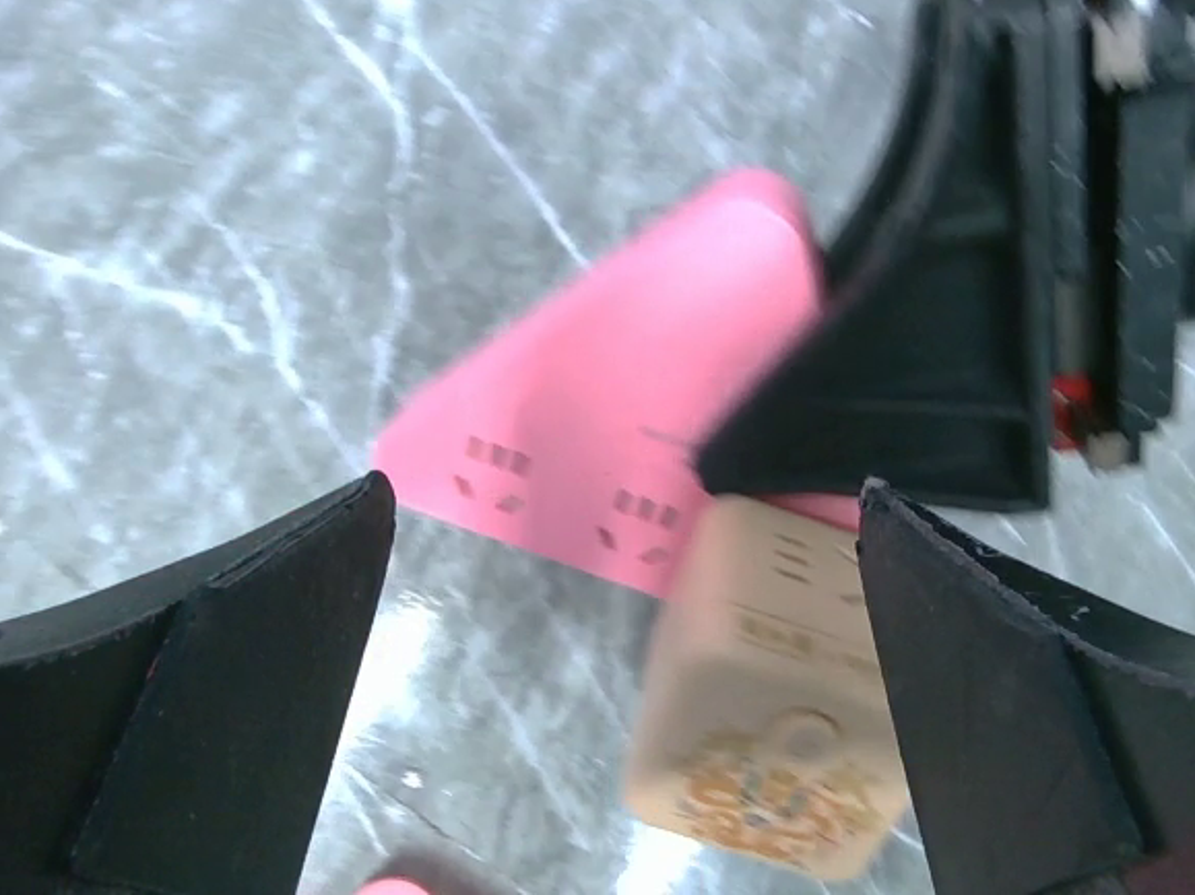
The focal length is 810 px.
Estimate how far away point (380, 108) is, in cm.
29.8
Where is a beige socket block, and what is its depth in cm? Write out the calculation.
Position in the image: (766, 759)
Edges: (738, 851), (839, 530)
Size in pixels = sqrt((839 - 738)**2 + (851 - 530)**2) = 337 px
Physical size ~ 7.4 cm
Distance from the camera = focal length * physical size / size in pixels = 810 * 7.4 / 337 = 17.8 cm
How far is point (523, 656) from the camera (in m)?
0.266
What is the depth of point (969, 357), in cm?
16.8
